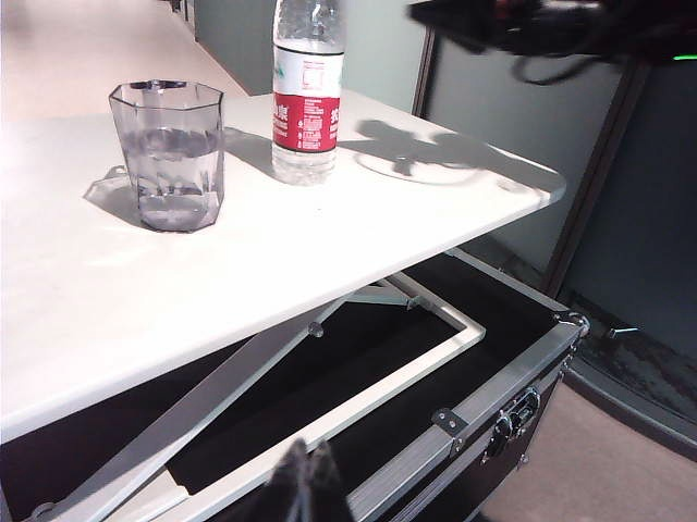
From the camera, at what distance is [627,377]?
128.4 cm

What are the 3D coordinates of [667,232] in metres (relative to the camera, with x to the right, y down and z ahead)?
(0.686, -0.067, 1.102)

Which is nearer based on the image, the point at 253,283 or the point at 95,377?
the point at 95,377

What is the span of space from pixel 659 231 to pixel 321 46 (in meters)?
0.989

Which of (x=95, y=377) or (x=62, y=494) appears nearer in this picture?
(x=95, y=377)

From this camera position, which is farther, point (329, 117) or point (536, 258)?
point (536, 258)

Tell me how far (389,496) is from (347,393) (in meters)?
0.132

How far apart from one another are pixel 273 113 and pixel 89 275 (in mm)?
231

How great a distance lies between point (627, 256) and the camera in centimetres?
119.1

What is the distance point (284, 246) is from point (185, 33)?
5208 millimetres

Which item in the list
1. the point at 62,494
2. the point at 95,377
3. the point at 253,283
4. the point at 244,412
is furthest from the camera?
the point at 244,412

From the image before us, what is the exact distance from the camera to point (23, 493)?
1.440 feet

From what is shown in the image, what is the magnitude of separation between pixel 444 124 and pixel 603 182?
0.596 metres

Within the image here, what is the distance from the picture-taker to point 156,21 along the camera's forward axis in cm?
509.3

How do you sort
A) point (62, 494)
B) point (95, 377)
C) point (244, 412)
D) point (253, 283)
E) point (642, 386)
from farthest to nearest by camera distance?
point (642, 386)
point (244, 412)
point (62, 494)
point (253, 283)
point (95, 377)

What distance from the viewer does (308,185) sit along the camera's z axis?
1.663 ft

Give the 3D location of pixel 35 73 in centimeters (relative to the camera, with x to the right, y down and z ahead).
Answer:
(-214.3, -125.9, 329.0)

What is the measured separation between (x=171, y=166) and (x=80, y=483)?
311 mm

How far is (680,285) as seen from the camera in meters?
1.111

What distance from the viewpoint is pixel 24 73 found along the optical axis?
3.263 metres

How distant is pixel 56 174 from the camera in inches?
18.27

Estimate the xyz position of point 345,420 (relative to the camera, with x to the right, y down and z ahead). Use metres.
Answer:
(-0.014, 0.183, 0.572)

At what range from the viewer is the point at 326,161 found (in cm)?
50.3
